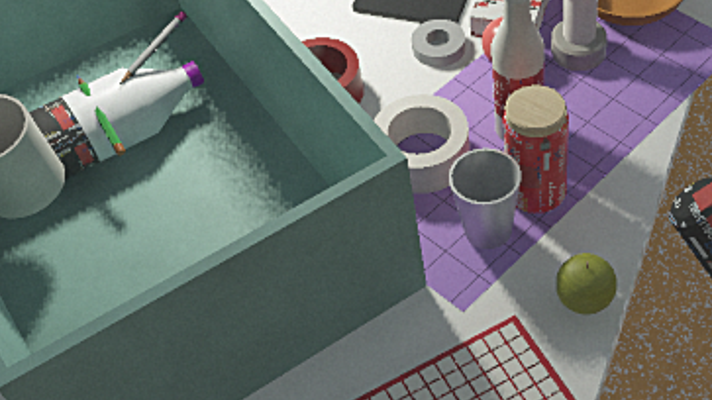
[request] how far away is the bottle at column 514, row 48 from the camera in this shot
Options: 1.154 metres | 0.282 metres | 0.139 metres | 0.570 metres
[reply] 1.154 metres
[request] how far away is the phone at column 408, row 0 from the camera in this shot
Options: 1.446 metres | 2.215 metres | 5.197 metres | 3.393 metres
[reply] 1.446 metres
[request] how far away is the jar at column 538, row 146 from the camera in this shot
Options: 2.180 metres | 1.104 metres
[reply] 1.104 metres
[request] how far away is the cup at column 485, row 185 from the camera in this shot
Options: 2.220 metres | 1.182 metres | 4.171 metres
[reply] 1.182 metres
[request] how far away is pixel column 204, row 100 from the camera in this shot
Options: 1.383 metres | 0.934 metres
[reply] 1.383 metres
